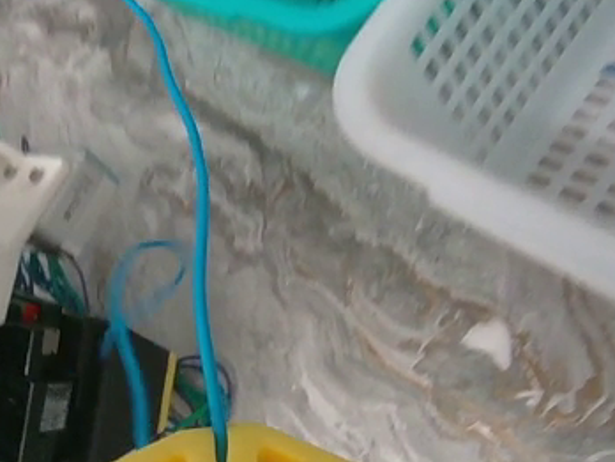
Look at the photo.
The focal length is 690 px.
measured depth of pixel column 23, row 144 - 0.472 metres
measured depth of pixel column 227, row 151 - 0.403 metres
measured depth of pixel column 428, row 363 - 0.310 metres
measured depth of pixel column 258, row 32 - 0.389 metres
